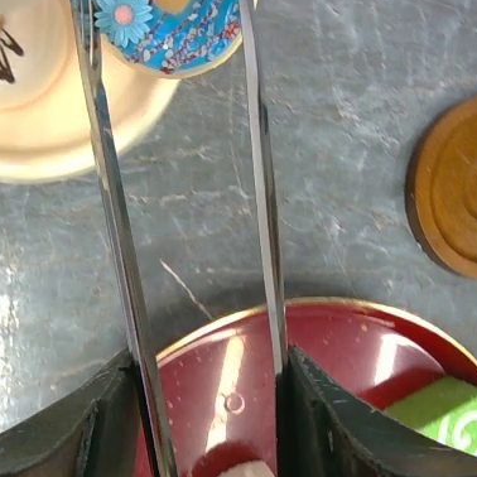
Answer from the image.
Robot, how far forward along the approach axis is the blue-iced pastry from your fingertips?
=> About 11.2 centimeters
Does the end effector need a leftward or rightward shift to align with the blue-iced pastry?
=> Left
